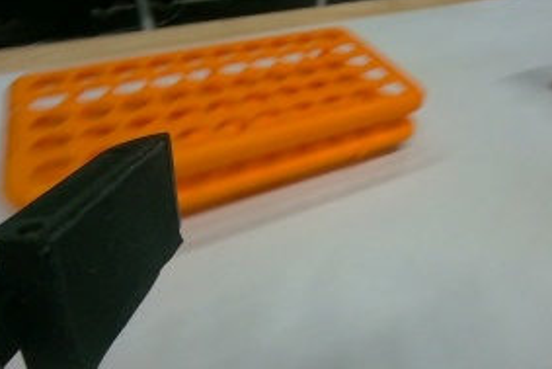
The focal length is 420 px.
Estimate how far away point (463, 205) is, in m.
0.27
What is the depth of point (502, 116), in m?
0.36
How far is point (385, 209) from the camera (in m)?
0.26
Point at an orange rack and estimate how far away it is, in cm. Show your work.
Location: (211, 108)
Edge pixels: (2, 162), (421, 94)
Size in the image = √((421 - 2)² + (162 - 94)²) = 424 px
True size ≈ 24.1 cm
Distance = focal length · true size / size in the image = 420 · 24.1 / 424 = 23.9 cm
